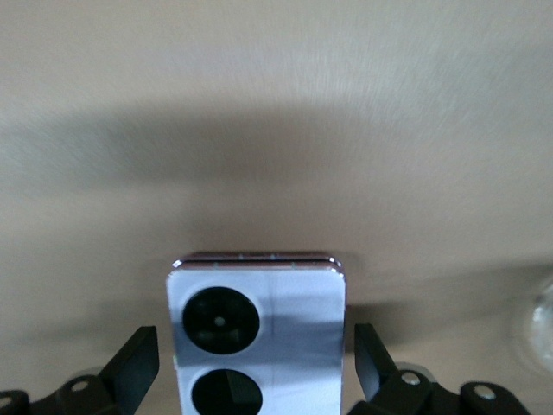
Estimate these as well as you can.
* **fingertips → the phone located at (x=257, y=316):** 0.9 inches.
